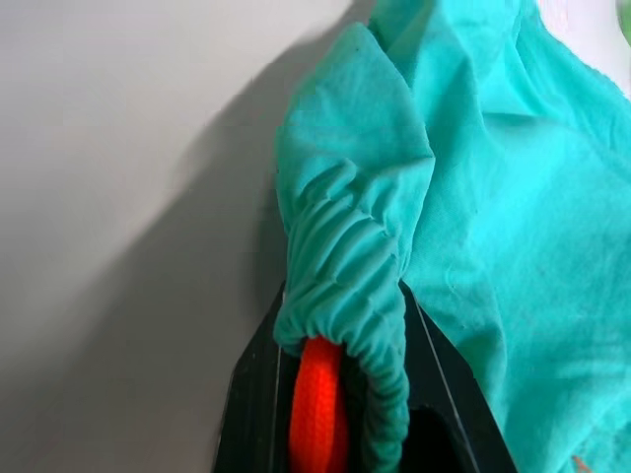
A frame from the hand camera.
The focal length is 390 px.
<question>How far back from the lens is the orange drawstring @ (x=317, y=409)?
A. 0.094 m
B. 0.057 m</question>
<answer>B</answer>
<question>Give me the depth of the point at (x=577, y=323).
A. 0.241 m
B. 0.122 m</question>
<answer>B</answer>
<question>the camera and the point at (x=196, y=292) less than 0.21 m apart?
A. Yes
B. No</question>
<answer>A</answer>
<question>Which of the point at (x=44, y=332) and the point at (x=337, y=104) is at the greater distance from the camera?
A. the point at (x=337, y=104)
B. the point at (x=44, y=332)</question>
<answer>A</answer>
<question>Tell which is farther away: the point at (x=276, y=303) or the point at (x=307, y=50).
A. the point at (x=307, y=50)
B. the point at (x=276, y=303)</question>
<answer>A</answer>
<question>Work out how far the point at (x=276, y=303) is from the orange drawstring @ (x=317, y=409).
A. 0.022 m
B. 0.105 m
C. 0.010 m
D. 0.048 m</question>
<answer>A</answer>
<question>How far from the point at (x=577, y=323) is the point at (x=307, y=50)?
A. 0.124 m
B. 0.070 m
C. 0.039 m</question>
<answer>A</answer>
<question>Please report the distance between the lens and the point at (x=214, y=151).
A. 0.166 m
B. 0.066 m
C. 0.104 m</question>
<answer>C</answer>
